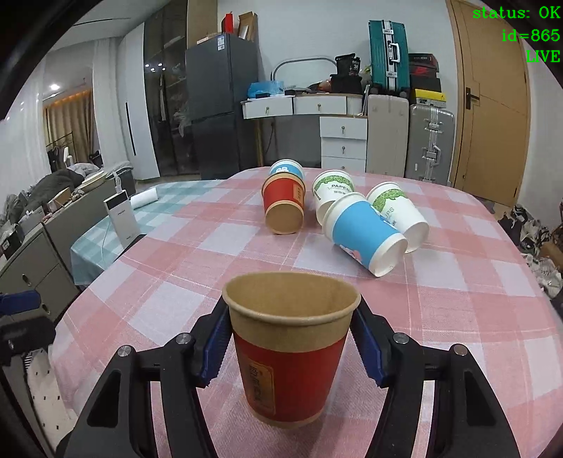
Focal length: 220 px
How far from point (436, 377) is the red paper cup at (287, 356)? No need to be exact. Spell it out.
six centimetres
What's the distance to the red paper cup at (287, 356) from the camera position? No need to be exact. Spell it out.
eight centimetres
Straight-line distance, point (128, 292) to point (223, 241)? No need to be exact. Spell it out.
sixteen centimetres
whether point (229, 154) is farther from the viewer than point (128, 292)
yes
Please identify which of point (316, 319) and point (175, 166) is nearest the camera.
point (316, 319)
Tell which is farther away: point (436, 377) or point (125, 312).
point (125, 312)
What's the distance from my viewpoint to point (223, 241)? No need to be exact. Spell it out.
thirty-one centimetres
